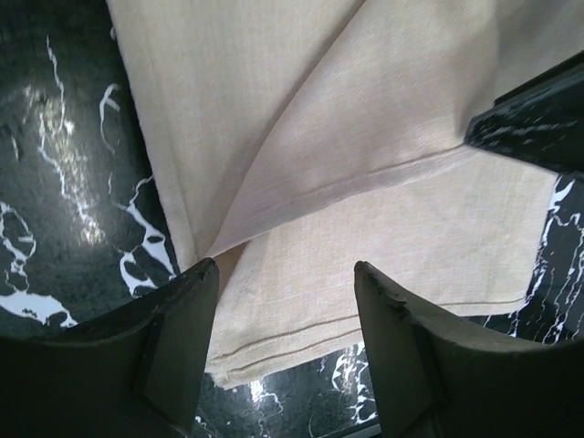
- Is the point at column 76, row 220 more than 200 mm from where the picture was taken?
- no
- Is the point at column 200, row 171 more than 300 mm from where the picture was taken?
- no
- Is the point at column 268, row 286 more than 100 mm from where the picture was taken?
- yes
- Is the point at column 381, row 284 more than 50 mm from where the picture was taken?
- yes
- Is the point at column 504, row 28 more than 400 mm from where the picture was taken?
- no
- Is the point at column 424, row 53 more than 100 mm from where the picture was taken?
- yes
- How far back from the lens is the point at column 501, row 219?
- approximately 239 mm
- Taking depth into account, what's the distance between the point at column 381, row 284 and the point at column 268, row 286?
- approximately 104 mm
